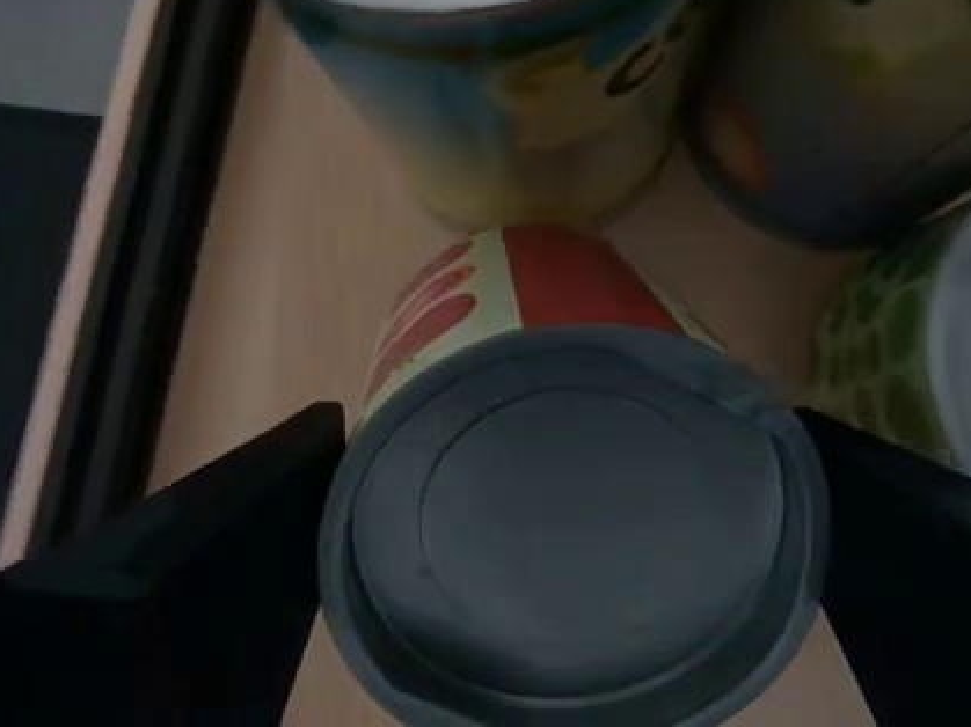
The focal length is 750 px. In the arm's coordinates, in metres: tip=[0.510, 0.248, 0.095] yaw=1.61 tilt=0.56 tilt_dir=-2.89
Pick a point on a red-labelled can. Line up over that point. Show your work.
Red-labelled can: at (575, 508)
Spot straight below the gripper: (579, 447)
Gap right in the picture ~ 0.000 m
Gap up in the picture ~ -0.008 m
Picture right, in the arm's axes = (cos(yaw), sin(yaw)) = (cos(1.61), sin(1.61)) = (-0.039, 0.999)
Picture up, in the arm's axes = (-sin(yaw), cos(yaw)) = (-0.999, -0.039)
Move = gap right * picture right + gap up * picture up = 0.000 * (-0.039, 0.999) + (-0.008) * (-0.999, -0.039) = (0.008, 0.000) m
New position = tip + move = (0.510, 0.248) + (0.008, 0.000) = (0.518, 0.248) m
Distance to move = sqrt(0.008**2 + 0.000**2) = 0.008 m
Lined up to begin with (within 0.02 m)? 0.008 < 0.02, so yes
